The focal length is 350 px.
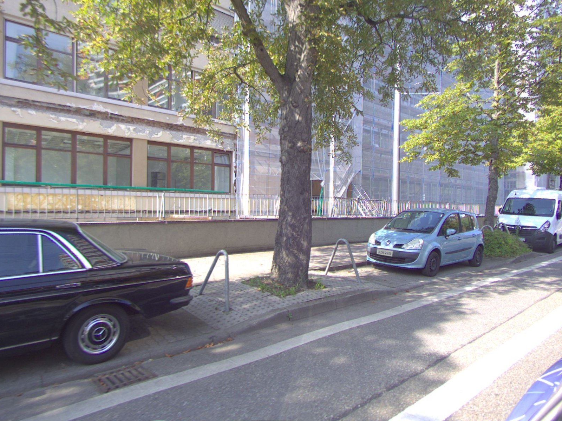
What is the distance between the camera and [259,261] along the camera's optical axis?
29.3ft

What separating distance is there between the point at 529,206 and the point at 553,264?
6601 mm

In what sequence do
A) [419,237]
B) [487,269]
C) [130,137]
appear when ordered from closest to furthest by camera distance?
[419,237], [487,269], [130,137]

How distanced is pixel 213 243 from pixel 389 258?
4.70m

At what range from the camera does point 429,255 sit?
816 cm

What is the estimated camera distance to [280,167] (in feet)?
76.8

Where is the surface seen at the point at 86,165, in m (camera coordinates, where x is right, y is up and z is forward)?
(-12.01, 2.70, 21.04)

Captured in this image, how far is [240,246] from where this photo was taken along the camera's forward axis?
10.3 metres

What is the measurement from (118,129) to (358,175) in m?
16.1

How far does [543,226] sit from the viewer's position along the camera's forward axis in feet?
44.1

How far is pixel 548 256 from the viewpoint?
12093mm

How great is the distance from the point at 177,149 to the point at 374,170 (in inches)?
600

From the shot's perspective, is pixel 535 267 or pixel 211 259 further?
pixel 535 267

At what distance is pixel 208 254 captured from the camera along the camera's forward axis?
967 cm

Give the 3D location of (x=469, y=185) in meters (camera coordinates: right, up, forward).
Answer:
(20.18, 2.63, 38.14)

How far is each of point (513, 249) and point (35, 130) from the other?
1894 cm

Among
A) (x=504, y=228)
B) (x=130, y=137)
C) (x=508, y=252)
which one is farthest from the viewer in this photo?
(x=130, y=137)

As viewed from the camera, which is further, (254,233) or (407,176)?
(407,176)

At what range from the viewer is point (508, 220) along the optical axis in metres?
14.4

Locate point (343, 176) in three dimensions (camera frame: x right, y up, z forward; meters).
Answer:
(4.17, 2.17, 23.50)

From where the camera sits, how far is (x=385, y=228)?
928 cm

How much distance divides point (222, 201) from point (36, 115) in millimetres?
9733
